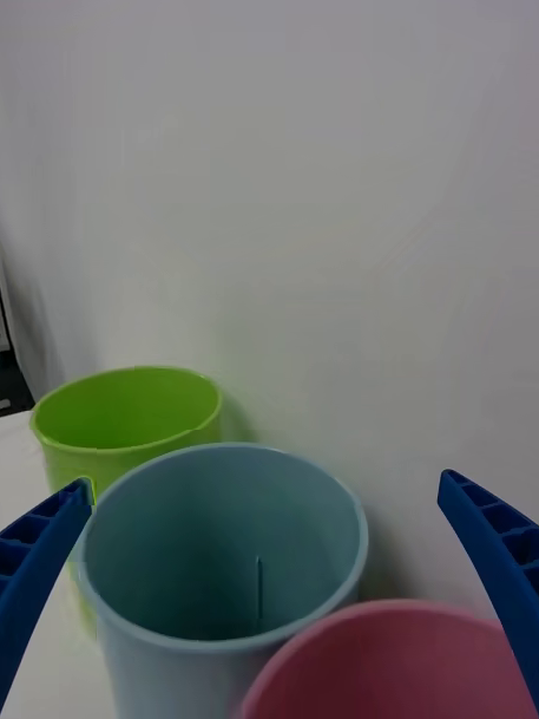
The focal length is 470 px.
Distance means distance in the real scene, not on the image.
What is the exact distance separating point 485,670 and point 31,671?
0.392 m

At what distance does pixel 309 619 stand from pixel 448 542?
10.2cm

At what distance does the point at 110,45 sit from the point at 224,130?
28.9 cm

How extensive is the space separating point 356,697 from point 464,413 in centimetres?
14.5

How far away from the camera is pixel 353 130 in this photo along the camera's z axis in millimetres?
264

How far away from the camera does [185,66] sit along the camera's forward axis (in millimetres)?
403

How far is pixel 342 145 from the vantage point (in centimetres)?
27.2

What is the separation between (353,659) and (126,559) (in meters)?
0.165

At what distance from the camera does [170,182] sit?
0.475m

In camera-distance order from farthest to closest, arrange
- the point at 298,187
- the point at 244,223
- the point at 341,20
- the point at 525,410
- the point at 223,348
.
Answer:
the point at 223,348 > the point at 244,223 > the point at 298,187 > the point at 341,20 > the point at 525,410

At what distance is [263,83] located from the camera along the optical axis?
0.321m

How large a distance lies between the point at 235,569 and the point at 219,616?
0.050 m

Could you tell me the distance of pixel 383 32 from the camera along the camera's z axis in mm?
234

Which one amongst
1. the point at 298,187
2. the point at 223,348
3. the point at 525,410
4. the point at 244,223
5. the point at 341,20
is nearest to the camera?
the point at 525,410

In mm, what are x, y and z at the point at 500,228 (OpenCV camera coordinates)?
(102, -58, 205)

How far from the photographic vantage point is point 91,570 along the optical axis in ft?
0.838

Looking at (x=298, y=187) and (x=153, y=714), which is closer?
(x=153, y=714)

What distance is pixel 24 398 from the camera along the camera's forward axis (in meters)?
2.474

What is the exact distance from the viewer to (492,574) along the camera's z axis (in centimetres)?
10.4

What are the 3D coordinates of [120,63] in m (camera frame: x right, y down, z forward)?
(-0.170, -0.339, 0.520)

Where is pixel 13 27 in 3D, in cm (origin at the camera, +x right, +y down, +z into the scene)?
(-49.5, -64.2, 87.6)

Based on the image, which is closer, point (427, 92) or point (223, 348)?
point (427, 92)

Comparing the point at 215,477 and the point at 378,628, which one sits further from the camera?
the point at 215,477
